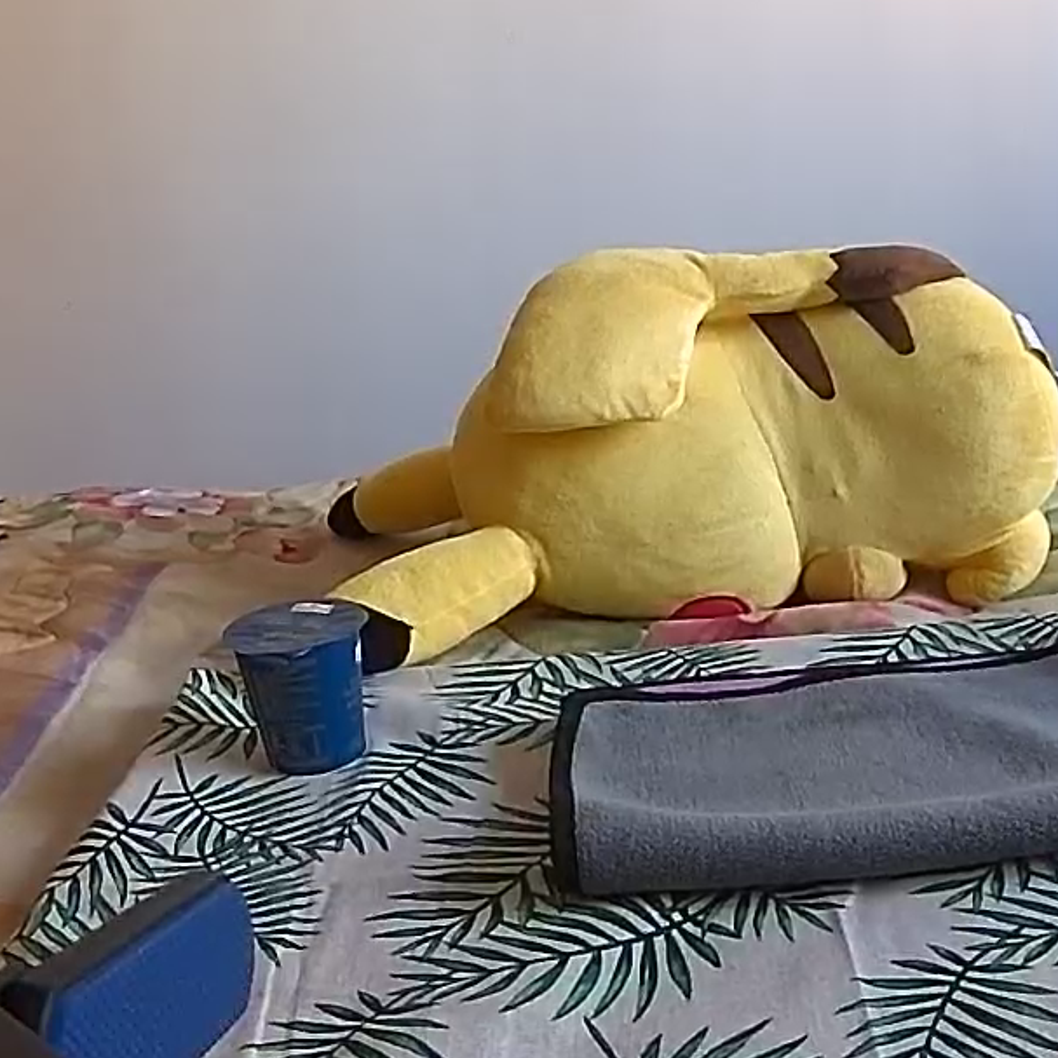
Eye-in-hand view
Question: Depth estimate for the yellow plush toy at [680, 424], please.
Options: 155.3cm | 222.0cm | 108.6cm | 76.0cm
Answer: 76.0cm

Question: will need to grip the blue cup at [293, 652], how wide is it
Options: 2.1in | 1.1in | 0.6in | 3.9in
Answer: 2.1in

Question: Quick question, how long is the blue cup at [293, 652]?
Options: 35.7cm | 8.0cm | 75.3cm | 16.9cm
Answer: 8.0cm

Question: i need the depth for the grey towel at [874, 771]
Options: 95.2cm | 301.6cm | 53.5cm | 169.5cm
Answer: 53.5cm

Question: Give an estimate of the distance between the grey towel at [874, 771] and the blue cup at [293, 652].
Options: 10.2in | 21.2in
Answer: 10.2in

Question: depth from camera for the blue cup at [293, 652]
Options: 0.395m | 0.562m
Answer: 0.562m

